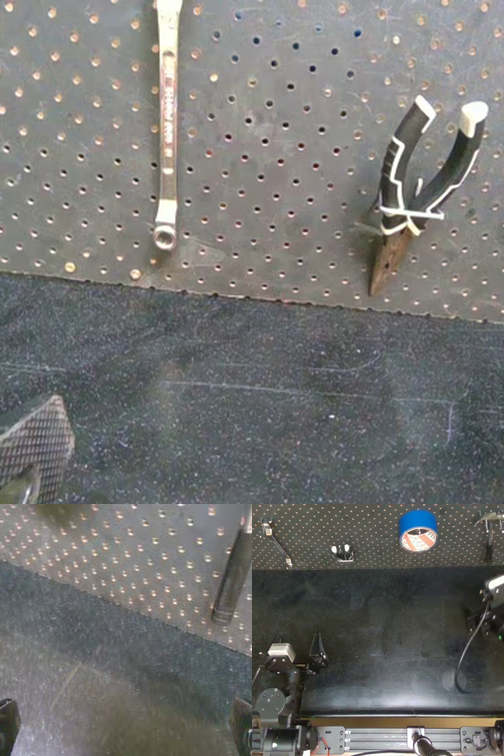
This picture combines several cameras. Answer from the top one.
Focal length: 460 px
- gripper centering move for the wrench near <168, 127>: 8.9 centimeters to the left, then 1.2 centimeters up.
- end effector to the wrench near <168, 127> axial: 24.0 centimeters.
